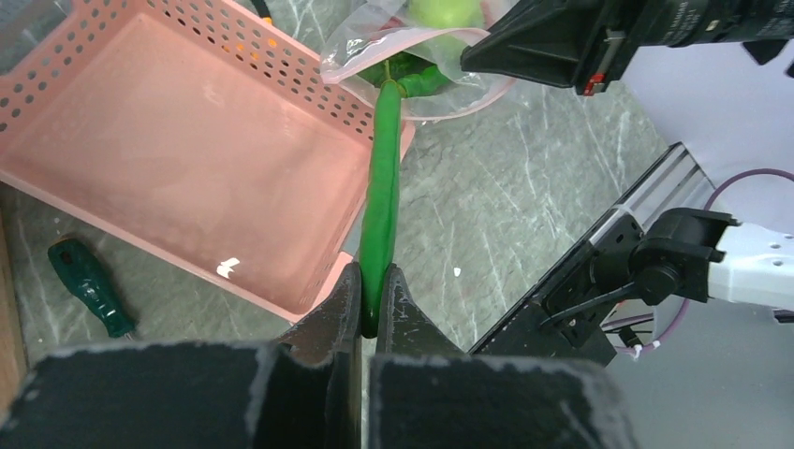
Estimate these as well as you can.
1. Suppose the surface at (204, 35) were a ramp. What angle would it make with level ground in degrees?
85
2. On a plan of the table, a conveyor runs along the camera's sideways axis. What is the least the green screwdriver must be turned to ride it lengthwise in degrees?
53
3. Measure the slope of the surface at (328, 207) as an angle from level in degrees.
1
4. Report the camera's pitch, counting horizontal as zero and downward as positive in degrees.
66
